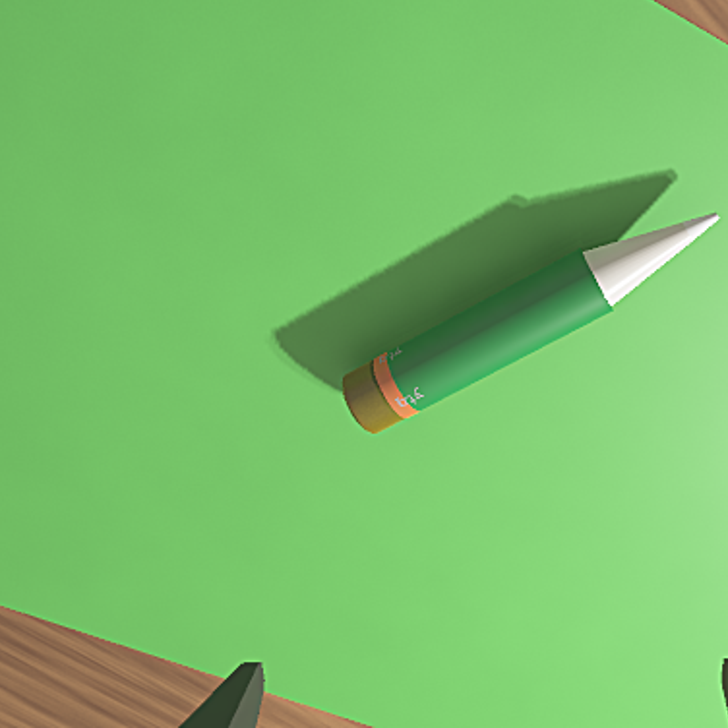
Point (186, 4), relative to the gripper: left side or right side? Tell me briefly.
Relative to my fingers, point (186, 4) is on my left.

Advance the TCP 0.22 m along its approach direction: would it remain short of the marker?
no

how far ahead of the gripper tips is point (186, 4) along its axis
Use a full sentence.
The axial distance from the jaws to point (186, 4) is 0.12 m.

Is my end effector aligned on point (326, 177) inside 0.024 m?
no

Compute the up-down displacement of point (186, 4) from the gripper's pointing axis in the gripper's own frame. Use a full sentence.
The up/down move of the end effector in its own frame that lines it up with point (186, 4) is 0.08 m up.

